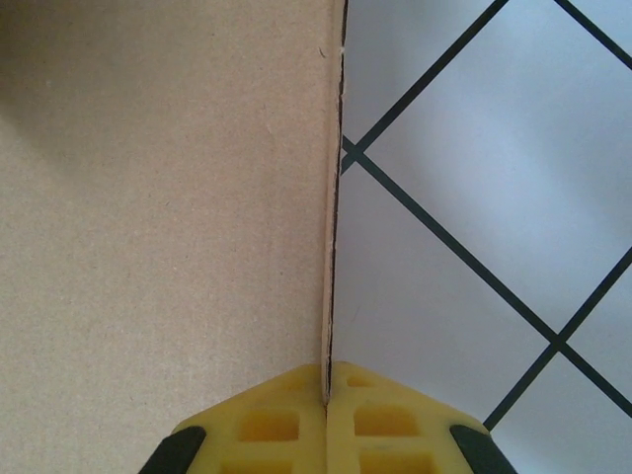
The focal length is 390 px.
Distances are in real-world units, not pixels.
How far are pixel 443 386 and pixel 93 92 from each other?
0.15m

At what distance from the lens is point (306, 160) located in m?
0.13

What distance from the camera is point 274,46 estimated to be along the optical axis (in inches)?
5.05

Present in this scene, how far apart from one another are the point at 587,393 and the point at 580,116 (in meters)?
0.10

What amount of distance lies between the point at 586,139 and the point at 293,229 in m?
0.12

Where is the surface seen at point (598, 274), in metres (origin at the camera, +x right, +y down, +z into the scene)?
(0.104, 0.012, 0.142)

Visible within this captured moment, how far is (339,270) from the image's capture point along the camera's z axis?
137mm

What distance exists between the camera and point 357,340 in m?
0.14

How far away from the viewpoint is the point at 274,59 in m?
0.13

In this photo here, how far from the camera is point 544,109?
146mm

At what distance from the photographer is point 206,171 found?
0.12 metres

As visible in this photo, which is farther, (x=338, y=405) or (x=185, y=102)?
(x=185, y=102)

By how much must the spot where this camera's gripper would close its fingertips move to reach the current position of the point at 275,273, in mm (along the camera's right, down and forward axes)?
(-15, -24, 32)

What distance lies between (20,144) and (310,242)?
0.331 ft

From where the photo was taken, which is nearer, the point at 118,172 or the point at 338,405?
the point at 338,405

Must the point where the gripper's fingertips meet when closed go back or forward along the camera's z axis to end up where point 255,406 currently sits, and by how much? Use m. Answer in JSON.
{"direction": "back", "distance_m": 0.022}

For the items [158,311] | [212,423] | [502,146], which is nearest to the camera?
[212,423]

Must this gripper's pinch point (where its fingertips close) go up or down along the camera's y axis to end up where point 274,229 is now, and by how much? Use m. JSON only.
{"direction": "up", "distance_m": 0.038}

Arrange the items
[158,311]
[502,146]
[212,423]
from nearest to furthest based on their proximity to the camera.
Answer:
1. [212,423]
2. [158,311]
3. [502,146]

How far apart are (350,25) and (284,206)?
0.08 meters

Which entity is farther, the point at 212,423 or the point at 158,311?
the point at 158,311

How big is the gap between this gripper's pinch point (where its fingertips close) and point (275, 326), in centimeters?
3.6

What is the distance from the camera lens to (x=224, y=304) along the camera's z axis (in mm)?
124

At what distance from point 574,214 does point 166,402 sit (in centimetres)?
15.7

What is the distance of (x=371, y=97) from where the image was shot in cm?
14.3

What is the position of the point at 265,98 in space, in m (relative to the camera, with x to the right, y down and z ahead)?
(-0.017, -0.047, 0.128)

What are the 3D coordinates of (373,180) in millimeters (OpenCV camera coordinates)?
(21, -22, 141)
